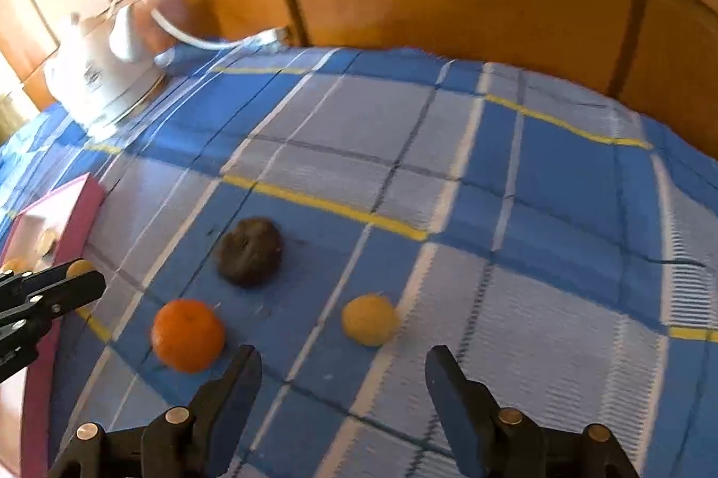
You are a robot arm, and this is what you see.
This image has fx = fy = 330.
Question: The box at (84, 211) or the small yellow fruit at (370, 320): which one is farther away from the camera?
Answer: the box

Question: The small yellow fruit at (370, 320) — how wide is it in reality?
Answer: around 2.8 centimeters

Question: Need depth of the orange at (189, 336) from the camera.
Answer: around 15.1 centimeters

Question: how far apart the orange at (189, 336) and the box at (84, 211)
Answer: around 21.1 centimeters

